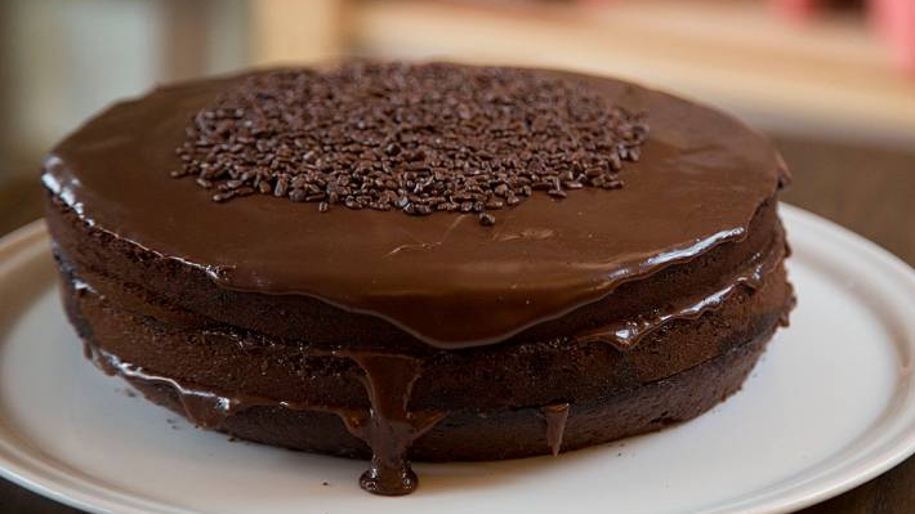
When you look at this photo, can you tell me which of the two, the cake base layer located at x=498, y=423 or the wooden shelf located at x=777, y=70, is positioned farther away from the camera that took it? the wooden shelf
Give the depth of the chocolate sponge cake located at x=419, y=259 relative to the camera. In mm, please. approximately 625 millimetres
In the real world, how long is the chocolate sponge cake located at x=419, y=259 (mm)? approximately 220 millimetres
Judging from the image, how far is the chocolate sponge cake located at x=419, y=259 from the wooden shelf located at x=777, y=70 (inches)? approximately 26.1 inches
